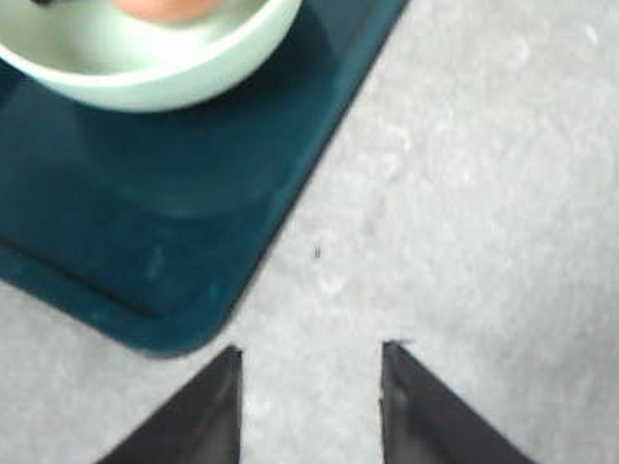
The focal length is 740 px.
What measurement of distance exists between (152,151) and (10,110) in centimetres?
6.9

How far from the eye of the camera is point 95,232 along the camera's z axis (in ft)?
0.947

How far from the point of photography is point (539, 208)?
0.276 metres

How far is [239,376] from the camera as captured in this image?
122mm

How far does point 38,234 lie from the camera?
0.956 ft

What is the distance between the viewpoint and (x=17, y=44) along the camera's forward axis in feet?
0.867

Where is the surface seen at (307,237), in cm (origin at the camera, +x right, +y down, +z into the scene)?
(-0.1, 0.2, 28.3)

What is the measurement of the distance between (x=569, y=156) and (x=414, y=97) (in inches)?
2.54

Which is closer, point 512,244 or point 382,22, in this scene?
point 512,244

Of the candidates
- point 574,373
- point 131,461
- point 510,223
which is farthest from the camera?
point 510,223

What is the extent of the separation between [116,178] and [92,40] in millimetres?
60

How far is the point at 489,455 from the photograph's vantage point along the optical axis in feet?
0.291

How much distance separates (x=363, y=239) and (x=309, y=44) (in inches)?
3.56

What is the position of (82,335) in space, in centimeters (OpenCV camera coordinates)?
(-8.5, 3.8, 27.8)

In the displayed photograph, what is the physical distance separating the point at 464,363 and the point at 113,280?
0.132m

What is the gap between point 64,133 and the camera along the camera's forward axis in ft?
1.011

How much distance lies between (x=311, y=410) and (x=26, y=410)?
10.3 cm

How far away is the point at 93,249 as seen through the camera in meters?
0.286

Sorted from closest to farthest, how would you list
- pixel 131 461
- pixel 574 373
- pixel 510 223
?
pixel 131 461 < pixel 574 373 < pixel 510 223

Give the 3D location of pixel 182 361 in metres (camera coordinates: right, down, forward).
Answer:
(-0.046, 0.047, 0.270)

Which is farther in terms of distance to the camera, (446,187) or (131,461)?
(446,187)

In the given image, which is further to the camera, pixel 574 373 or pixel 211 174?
pixel 211 174

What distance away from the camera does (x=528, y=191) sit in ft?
0.915
